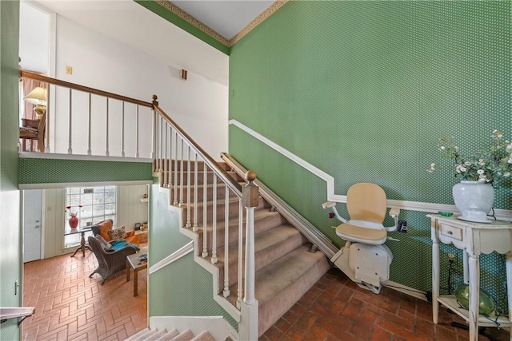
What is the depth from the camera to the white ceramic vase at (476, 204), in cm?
139.6
